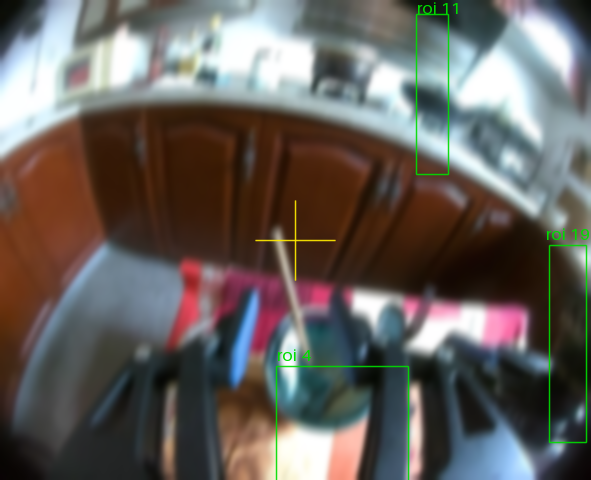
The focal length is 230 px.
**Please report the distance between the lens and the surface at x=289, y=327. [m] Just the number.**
0.180

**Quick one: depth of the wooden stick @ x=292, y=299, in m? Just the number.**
0.148

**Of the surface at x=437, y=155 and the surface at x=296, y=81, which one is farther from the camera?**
surface at x=296, y=81

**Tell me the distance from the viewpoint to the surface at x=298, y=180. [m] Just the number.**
0.660

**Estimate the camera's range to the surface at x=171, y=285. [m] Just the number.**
0.923

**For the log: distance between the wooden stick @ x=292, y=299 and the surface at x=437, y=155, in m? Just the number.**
0.631

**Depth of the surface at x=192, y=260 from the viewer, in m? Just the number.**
0.938

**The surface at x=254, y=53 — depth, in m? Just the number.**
0.818

